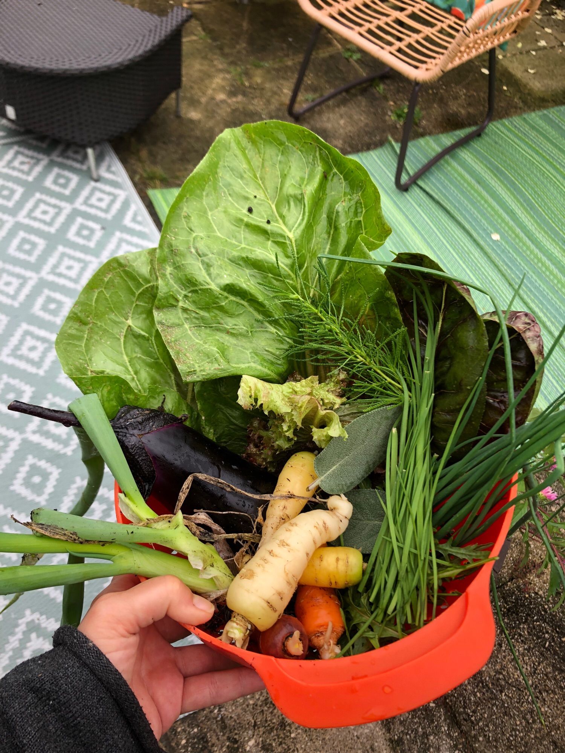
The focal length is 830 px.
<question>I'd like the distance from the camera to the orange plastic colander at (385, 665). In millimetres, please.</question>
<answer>409 mm</answer>
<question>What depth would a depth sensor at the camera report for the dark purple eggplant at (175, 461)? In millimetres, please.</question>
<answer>491 mm</answer>
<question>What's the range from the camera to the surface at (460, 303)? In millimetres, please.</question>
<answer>476 mm</answer>
